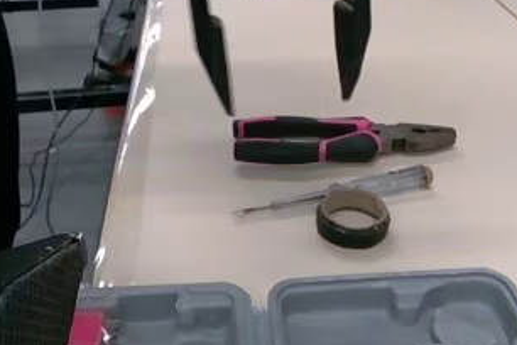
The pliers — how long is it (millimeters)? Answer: ~148 millimeters
